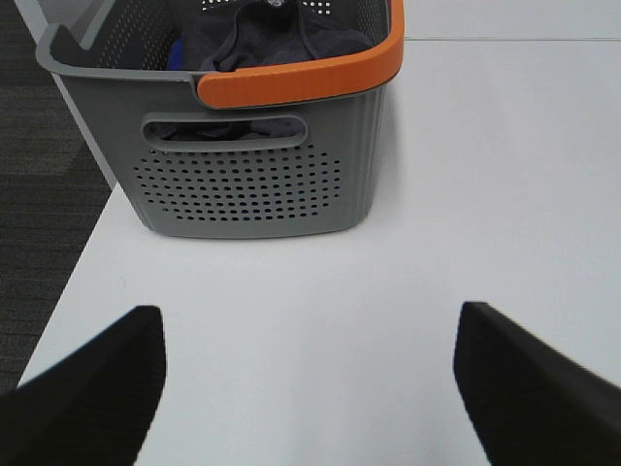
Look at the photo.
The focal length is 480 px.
Q1. Between pixel (193,402) and the dark charcoal towel at (263,38), what's closest to the camera?
A1. Pixel (193,402).

Q2. Between pixel (104,262) and pixel (584,349), what's closest to the camera?
A2. Pixel (584,349).

Q3. Between pixel (77,131) and pixel (454,16), what's closest to the camera?
A3. Pixel (454,16).

Q4. Between pixel (84,376) and pixel (185,439), what's closest to the camera?
A4. Pixel (84,376).

